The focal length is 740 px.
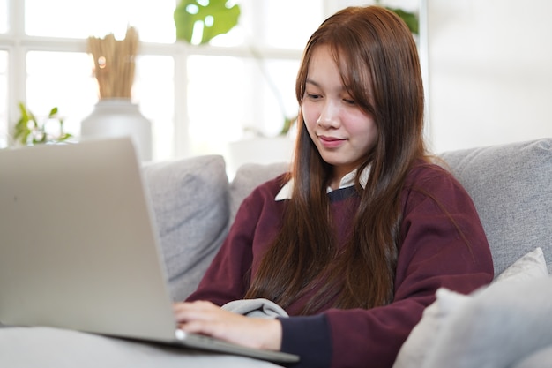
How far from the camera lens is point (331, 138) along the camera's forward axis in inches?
54.2

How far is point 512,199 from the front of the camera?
132 cm

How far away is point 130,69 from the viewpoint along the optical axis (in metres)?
3.07

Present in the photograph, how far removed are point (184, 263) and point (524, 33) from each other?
1.85 m

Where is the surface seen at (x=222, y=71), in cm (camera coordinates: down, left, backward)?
(-63, 30, -412)

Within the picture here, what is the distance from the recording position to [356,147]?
54.4 inches

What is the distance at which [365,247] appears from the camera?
4.07 ft

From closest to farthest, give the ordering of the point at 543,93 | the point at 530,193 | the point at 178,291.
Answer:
the point at 530,193 < the point at 178,291 < the point at 543,93

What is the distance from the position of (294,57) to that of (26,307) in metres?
3.34

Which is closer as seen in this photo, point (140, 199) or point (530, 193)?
point (140, 199)

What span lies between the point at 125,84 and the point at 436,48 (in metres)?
1.51

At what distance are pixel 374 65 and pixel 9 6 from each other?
2.91 metres

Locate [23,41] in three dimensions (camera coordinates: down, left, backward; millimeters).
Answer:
(-726, 1284, -3740)

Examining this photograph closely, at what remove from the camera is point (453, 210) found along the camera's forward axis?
1200mm

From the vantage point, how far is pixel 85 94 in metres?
3.85

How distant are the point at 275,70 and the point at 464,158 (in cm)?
283

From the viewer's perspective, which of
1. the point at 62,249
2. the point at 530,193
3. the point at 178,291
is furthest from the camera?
the point at 178,291

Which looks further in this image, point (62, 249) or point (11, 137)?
point (11, 137)

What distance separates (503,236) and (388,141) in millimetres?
265

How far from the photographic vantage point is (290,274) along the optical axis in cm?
131

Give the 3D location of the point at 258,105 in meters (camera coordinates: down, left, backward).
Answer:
(-0.45, 0.10, -4.18)

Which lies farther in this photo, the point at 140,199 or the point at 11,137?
the point at 11,137

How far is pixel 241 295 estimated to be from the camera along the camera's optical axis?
1447 millimetres
